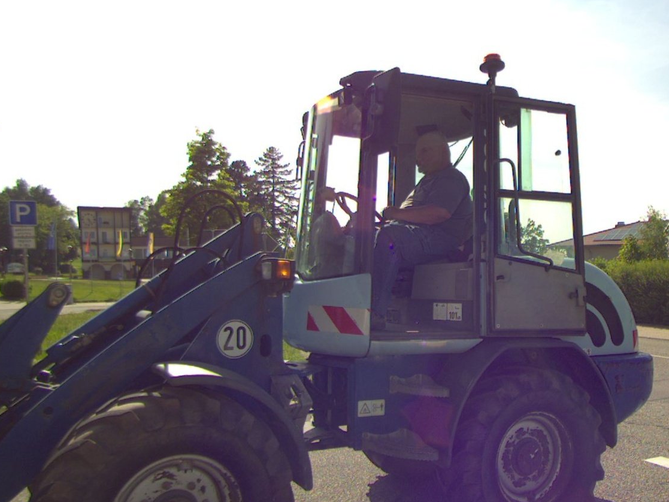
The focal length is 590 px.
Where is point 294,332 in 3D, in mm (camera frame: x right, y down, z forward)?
(-218, 441, 3349)

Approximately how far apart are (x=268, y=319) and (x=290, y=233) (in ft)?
1.79

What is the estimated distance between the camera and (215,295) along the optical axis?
123 inches

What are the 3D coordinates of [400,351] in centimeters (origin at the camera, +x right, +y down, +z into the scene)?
(39, 56, 340)

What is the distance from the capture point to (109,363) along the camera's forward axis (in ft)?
11.5

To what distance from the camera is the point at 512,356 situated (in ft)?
12.1

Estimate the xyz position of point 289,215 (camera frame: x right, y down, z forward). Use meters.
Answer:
(-0.26, -0.20, 3.61)

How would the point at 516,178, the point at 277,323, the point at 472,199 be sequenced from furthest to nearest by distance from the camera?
1. the point at 472,199
2. the point at 516,178
3. the point at 277,323

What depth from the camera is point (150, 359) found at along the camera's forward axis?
294 cm

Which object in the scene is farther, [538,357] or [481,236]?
[481,236]

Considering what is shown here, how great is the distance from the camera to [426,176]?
4.64 meters

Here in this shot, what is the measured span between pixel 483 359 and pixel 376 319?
2.20 ft

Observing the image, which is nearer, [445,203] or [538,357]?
[538,357]

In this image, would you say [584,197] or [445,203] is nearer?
[584,197]

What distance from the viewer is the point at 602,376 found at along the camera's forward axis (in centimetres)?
358

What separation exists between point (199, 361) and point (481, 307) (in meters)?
1.67

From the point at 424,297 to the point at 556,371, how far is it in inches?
37.9

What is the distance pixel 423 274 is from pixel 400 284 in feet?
0.85

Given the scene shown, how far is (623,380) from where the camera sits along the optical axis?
3432 millimetres

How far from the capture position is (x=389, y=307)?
3328 mm

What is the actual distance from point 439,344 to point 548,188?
1.11 meters

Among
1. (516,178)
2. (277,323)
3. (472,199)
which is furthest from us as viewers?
(472,199)

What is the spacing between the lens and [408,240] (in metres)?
3.60
